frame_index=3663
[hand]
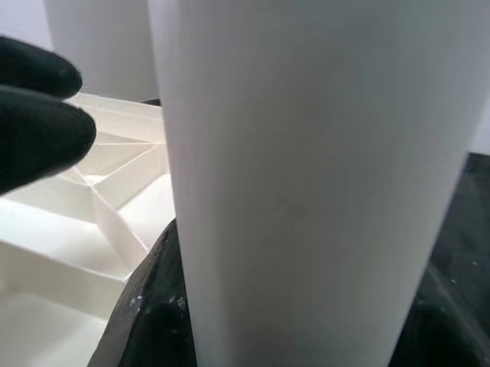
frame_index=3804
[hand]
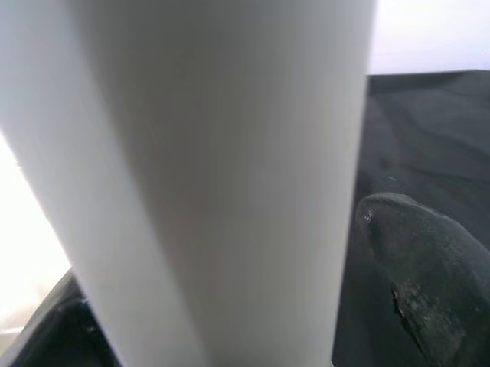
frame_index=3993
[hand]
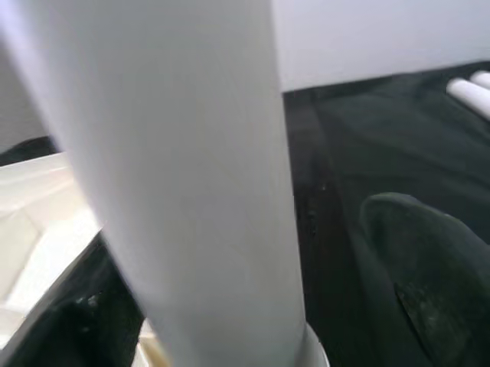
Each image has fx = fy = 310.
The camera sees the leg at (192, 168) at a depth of 5.1 cm.
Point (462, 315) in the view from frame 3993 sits 6.1 cm from the camera.
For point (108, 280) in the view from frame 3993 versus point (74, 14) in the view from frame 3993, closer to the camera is point (74, 14) in the view from frame 3993.
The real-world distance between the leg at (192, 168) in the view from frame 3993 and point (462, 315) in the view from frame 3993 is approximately 6.0 cm.
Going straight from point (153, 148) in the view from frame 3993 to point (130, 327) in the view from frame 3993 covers 4.2 cm.
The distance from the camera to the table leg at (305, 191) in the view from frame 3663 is 5.1 cm.
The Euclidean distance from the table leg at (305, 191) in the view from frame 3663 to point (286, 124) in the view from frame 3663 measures 1.2 cm.
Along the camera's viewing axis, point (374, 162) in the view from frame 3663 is 4.9 cm out.
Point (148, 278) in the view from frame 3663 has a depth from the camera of 6.1 cm.
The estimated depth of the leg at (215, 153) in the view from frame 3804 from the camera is 4.7 cm.
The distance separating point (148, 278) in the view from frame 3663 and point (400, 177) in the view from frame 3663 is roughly 5.0 cm.
